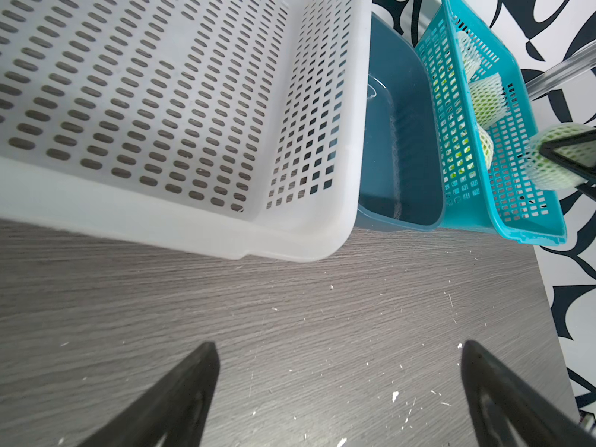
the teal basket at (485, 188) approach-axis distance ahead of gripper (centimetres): 19.0
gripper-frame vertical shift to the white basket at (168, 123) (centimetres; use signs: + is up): 5.9
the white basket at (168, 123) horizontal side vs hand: left
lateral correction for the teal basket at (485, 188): right
